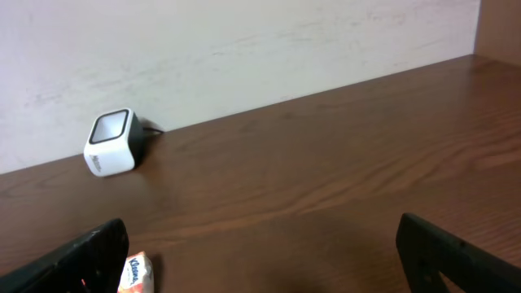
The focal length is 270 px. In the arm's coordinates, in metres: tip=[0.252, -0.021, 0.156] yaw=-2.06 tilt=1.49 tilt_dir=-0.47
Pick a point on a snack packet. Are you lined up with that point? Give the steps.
Snack packet: at (134, 276)
Going straight down, the gripper lands: below the image
Offset right in the image ≈ -0.159 m
Offset up in the image ≈ 0.096 m
Image right, in the arm's axes = (cos(yaw), sin(yaw)) = (cos(-2.06), sin(-2.06)) = (-0.470, -0.883)
Image up, in the arm's axes = (-sin(yaw), cos(yaw)) = (0.883, -0.470)
Move = offset right × image right + offset up × image up = -0.159 × (-0.470, -0.883) + 0.096 × (0.883, -0.470) = (0.159, 0.095) m
New position = tip + move = (0.252, -0.021) + (0.159, 0.095) = (0.411, 0.074) m
Distance to move = √(0.159² + 0.095²) = 0.185 m
Lined up (within 0.02 m)? 0.185 ≥ 0.02, so no
